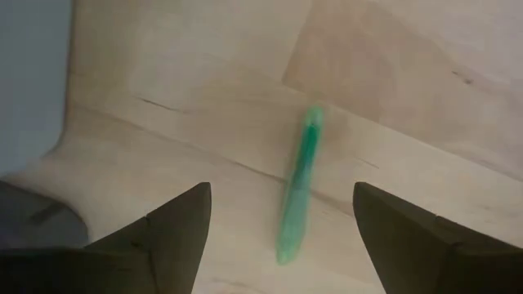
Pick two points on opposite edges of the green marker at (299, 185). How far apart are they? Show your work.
True size: about 1.3 cm
Edge pixels: (286, 183), (309, 187)
Size in pixels = sqrt((309 - 286)^2 + (187 - 183)^2) = 23 px
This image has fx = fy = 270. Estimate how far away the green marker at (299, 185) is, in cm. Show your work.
Distance = focal length * true size / size in pixels = 270 * 1.3 / 23 = 15.3 cm
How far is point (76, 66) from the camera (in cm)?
12.8
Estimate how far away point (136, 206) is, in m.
0.15
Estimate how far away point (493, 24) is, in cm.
11.9
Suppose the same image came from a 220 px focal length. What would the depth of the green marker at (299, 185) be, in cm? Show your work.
Distance = focal length * true size / size in pixels = 220 * 1.3 / 23 = 12.4 cm
